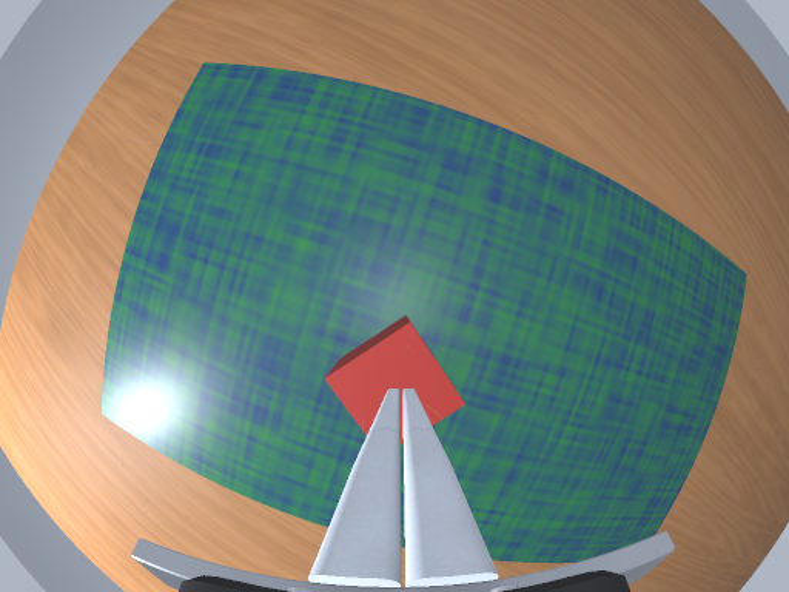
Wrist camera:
Does point (762, 187) lie left or right of the jaws? -> right
Does point (617, 380) lie left or right of the jaws? -> right
Does point (609, 151) lie left or right of the jaws? -> right
